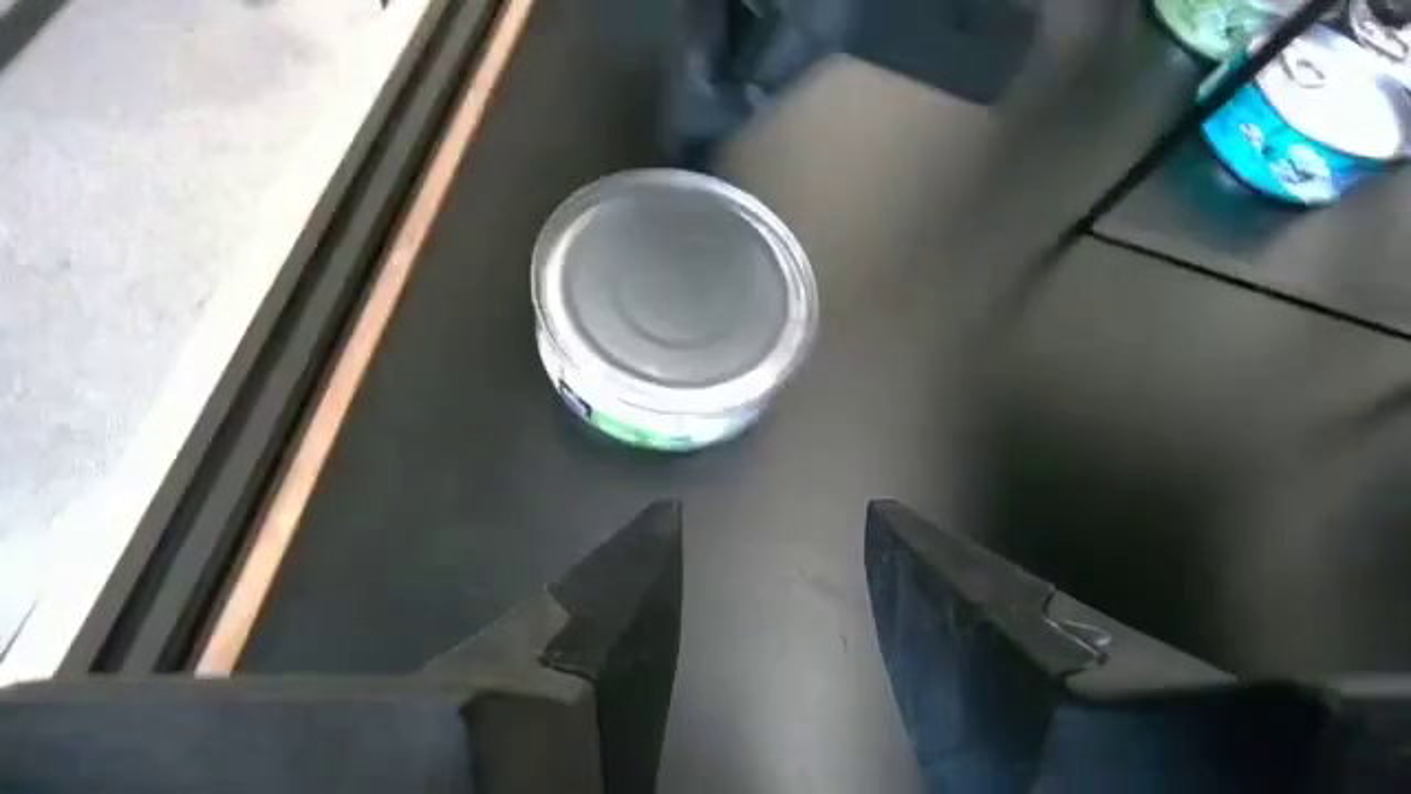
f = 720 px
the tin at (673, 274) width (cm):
8.0
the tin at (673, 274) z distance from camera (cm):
20.6
